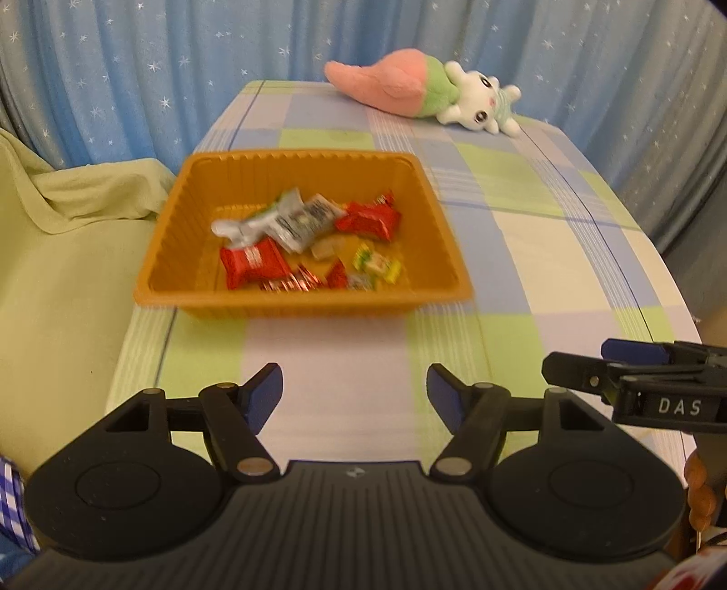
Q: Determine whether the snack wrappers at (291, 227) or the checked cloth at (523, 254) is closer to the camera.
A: the snack wrappers
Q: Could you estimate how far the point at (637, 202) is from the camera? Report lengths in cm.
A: 102.9 cm
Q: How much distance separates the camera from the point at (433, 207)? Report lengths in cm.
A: 32.8 cm
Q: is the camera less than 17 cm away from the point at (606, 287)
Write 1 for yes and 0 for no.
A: 0
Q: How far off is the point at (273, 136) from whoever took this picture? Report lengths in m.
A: 0.496 m
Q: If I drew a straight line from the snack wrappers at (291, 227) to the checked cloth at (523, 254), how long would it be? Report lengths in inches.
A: 11.4 in
